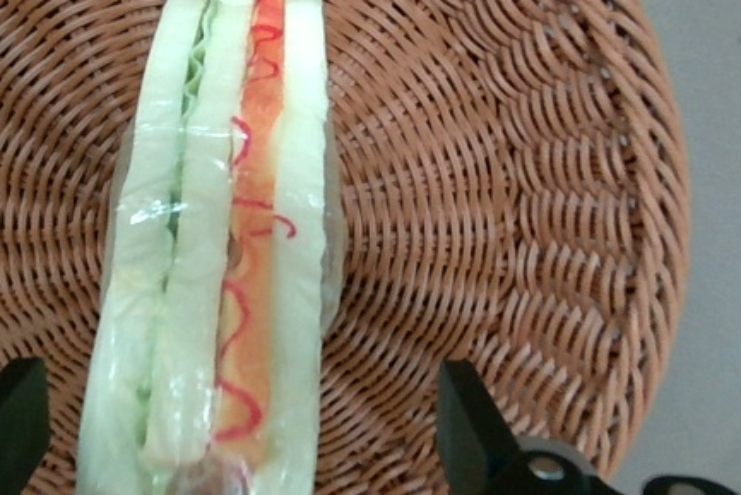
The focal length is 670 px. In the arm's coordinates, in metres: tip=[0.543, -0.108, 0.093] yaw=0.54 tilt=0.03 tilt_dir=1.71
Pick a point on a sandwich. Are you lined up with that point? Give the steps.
Sandwich: at (211, 322)
Where the gripper would land: (248, 370)
Error right in the image ~ -0.007 m
Error up in the image ~ 0.022 m
Image right, in the arm's axes = (cos(yaw), sin(yaw)) = (cos(0.54), sin(0.54)) = (0.858, 0.514)
Image up, in the arm's axes = (-sin(yaw), cos(yaw)) = (-0.514, 0.858)
Move = error right * image right + error up * image up = -0.007 * (0.858, 0.514) + 0.022 * (-0.514, 0.858) = (-0.017, 0.015) m
Target = tip + move = (0.543, -0.108) + (-0.017, 0.015) = (0.526, -0.093) m
Length of the move = sqrt((-0.017)**2 + 0.015**2) = 0.023 m
Lined up (within 0.02 m)? 0.023 >= 0.02, so no
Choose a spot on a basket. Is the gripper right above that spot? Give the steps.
Basket: at (498, 81)
Where the gripper would land: (248, 370)
Error right in the image ~ 0.081 m
Error up in the image ~ 0.068 m
Image right, in the arm's axes = (cos(yaw), sin(yaw)) = (cos(0.54), sin(0.54)) = (0.858, 0.514)
Image up, in the arm's axes = (-sin(yaw), cos(yaw)) = (-0.514, 0.858)
Move = error right * image right + error up * image up = 0.081 * (0.858, 0.514) + 0.068 * (-0.514, 0.858) = (0.035, 0.100) m
Target = tip + move = (0.543, -0.108) + (0.035, 0.100) = (0.578, -0.008) m
Length of the move = sqrt(0.035**2 + 0.100**2) = 0.106 m
Lined up (within 0.02 m)? 0.106 >= 0.02, so no
